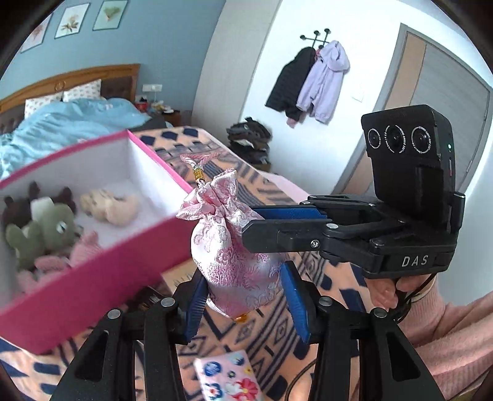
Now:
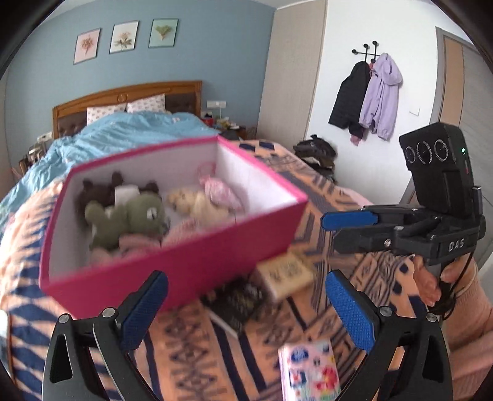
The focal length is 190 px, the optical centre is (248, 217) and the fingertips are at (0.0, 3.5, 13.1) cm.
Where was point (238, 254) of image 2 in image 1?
[141, 265]
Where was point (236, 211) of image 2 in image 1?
[143, 216]
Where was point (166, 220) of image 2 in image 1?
[79, 231]
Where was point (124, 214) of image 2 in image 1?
[38, 231]
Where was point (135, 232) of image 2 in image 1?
[48, 251]
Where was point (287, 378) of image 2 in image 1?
[205, 391]
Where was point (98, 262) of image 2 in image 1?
[23, 287]
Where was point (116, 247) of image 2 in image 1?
[36, 269]
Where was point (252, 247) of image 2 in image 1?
[156, 256]
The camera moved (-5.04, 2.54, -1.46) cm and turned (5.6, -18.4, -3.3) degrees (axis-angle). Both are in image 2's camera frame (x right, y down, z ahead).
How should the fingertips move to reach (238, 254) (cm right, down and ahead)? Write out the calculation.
Match in image 1: (141, 265)
Lens distortion: too large to triangulate
Estimated depth ~ 19.6 cm
Right of the camera = (x - centre x) * depth / focal length = (238 - 248) * 19.6 / 190 = -1.0 cm
Down from the camera = (y - centre y) * depth / focal length = (254 - 217) * 19.6 / 190 = 3.8 cm
Offset = (right, down, depth) - fingertips = (-1.0, 3.8, 19.6) - (0.0, 3.5, 13.1) = (-1.0, 0.3, 6.5) cm
Between the fingers? no
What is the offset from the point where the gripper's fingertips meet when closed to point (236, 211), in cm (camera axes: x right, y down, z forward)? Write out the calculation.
Match in image 1: (143, 216)
Lens distortion: too large to triangulate
Estimated depth ~ 33.2 cm
Right of the camera = (x - centre x) * depth / focal length = (236 - 248) * 33.2 / 190 = -2.1 cm
Down from the camera = (y - centre y) * depth / focal length = (211 - 217) * 33.2 / 190 = -1.0 cm
Offset = (right, down, depth) - fingertips = (-2.1, -1.0, 33.2) - (0.0, 3.5, 13.1) = (-2.1, -4.5, 20.1) cm
Between the fingers? no
